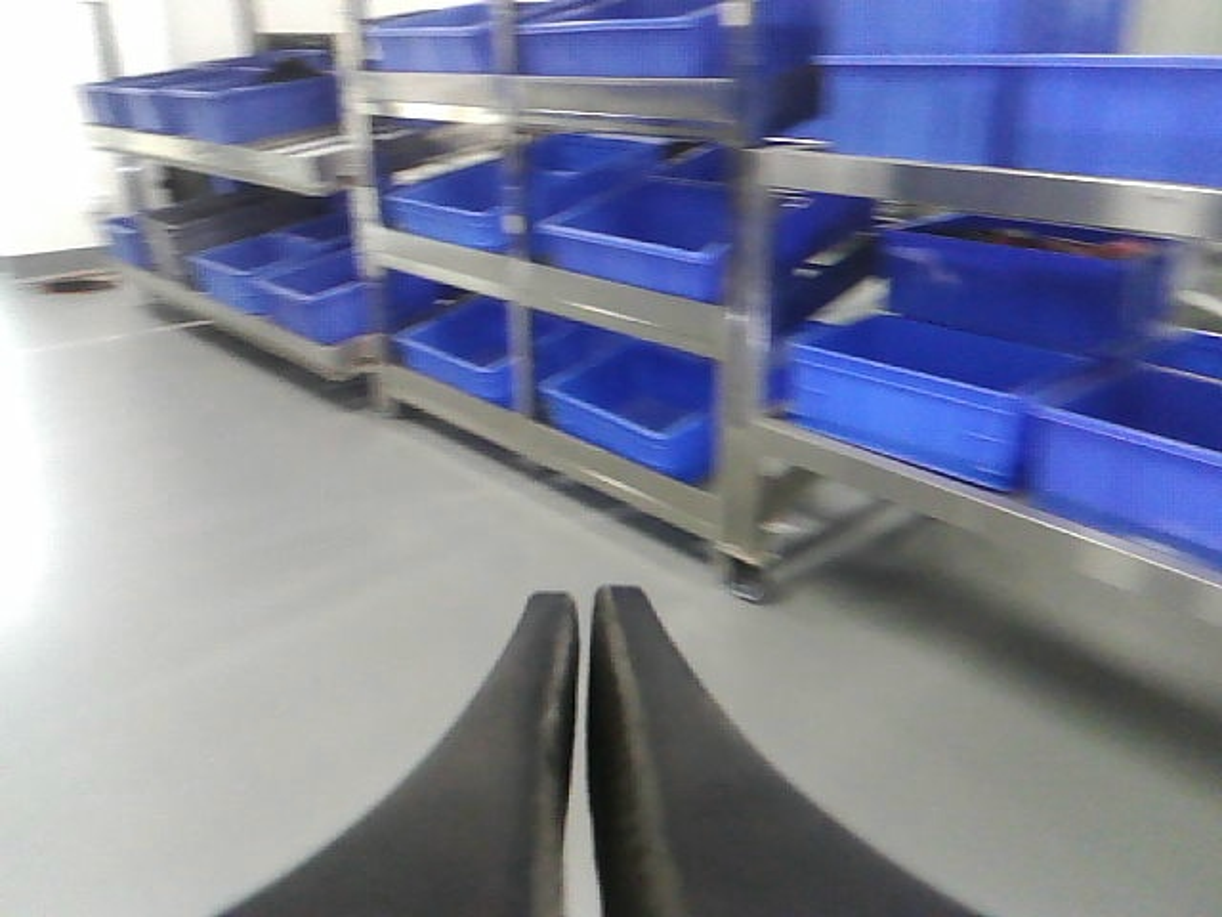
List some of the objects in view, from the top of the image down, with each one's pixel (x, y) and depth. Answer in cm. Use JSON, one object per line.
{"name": "blue plastic bin", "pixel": [459, 39], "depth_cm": 216.0}
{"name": "blue plastic bin", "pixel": [940, 109], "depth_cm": 147.7}
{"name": "metal shelving rack", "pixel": [697, 109], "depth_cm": 171.5}
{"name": "blue plastic bin", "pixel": [1159, 119], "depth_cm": 121.6}
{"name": "blue plastic bin", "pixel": [466, 207], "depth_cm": 263.7}
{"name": "blue plastic bin", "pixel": [663, 235], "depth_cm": 215.1}
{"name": "blue plastic bin", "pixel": [407, 298], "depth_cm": 267.7}
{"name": "blue plastic bin", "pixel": [325, 300], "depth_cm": 266.4}
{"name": "blue plastic bin", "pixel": [1074, 304], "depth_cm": 163.2}
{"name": "blue plastic bin", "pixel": [466, 348], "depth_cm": 262.7}
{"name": "blue plastic bin", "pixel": [951, 402], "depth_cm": 149.5}
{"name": "blue plastic bin", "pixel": [650, 405], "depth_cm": 225.2}
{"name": "blue plastic bin", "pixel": [1138, 455], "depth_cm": 129.5}
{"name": "metal shelving rack", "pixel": [1171, 579], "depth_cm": 124.7}

